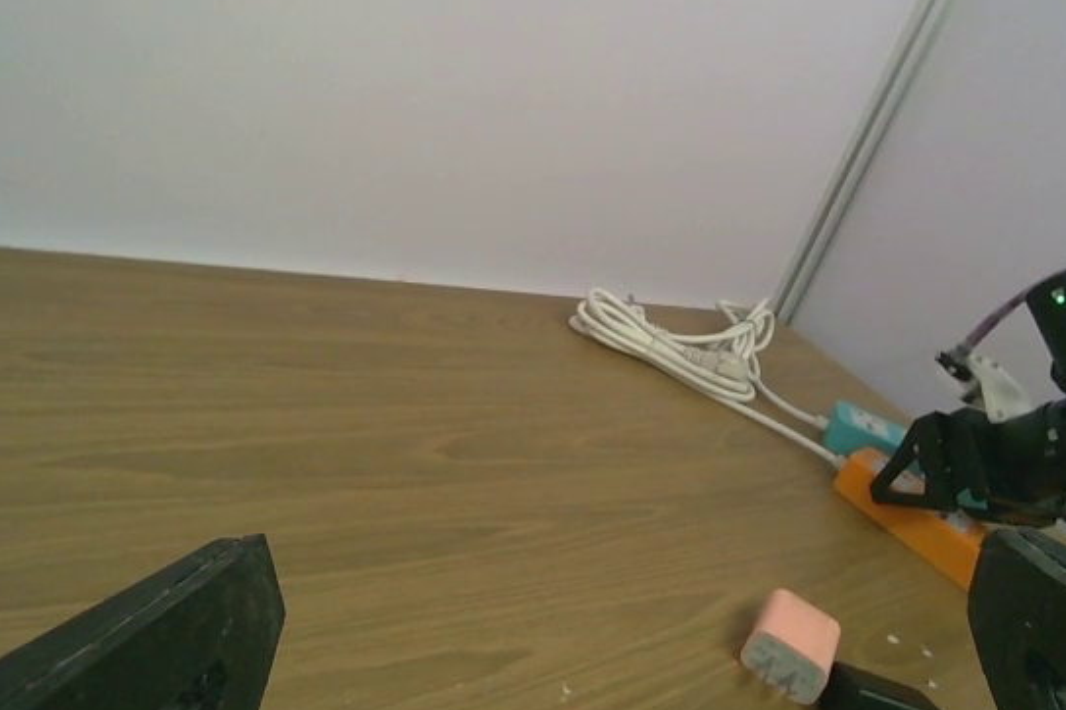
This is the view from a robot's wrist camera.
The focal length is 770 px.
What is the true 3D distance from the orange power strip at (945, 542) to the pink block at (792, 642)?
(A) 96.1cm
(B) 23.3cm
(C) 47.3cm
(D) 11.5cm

B

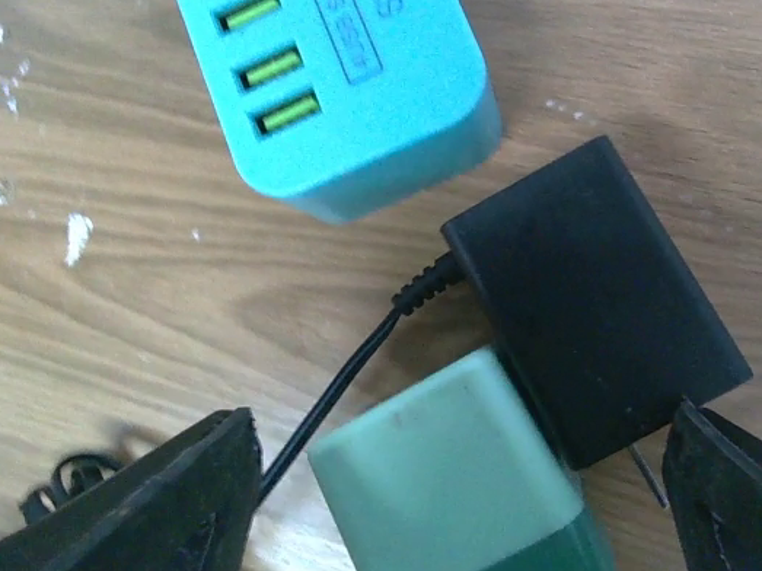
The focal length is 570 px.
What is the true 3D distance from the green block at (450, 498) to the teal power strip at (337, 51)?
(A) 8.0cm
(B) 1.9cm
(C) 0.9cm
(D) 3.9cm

A

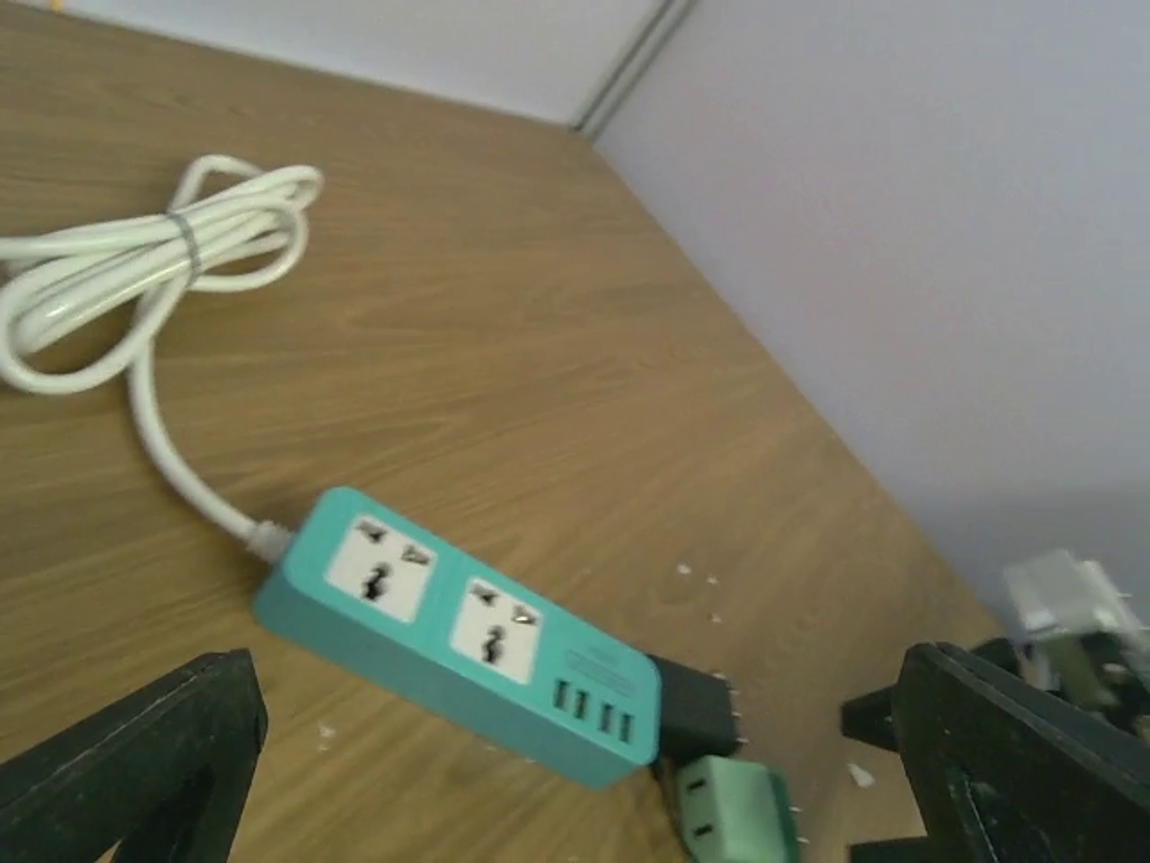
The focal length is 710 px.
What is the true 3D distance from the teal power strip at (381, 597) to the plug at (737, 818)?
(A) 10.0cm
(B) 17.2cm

B

